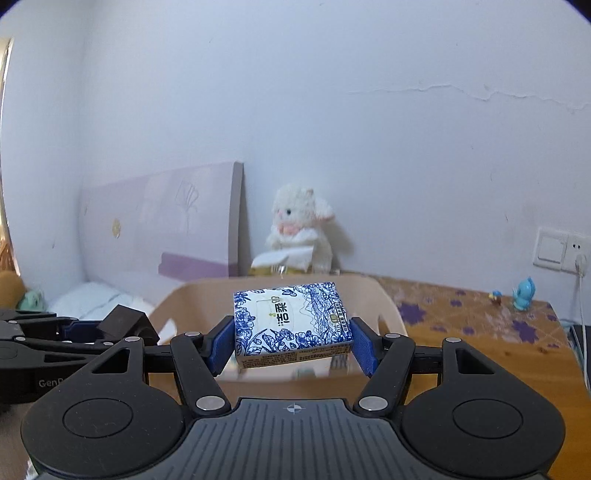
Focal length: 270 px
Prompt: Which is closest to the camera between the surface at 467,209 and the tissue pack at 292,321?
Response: the tissue pack at 292,321

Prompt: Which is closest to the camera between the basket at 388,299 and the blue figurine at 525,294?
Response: the basket

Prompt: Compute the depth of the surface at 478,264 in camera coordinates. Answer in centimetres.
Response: about 53.7 centimetres

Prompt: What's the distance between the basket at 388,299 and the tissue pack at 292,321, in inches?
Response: about 9.0 inches

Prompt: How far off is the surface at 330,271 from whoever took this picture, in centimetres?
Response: about 67.7 centimetres

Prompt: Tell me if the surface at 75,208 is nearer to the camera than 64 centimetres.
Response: nope

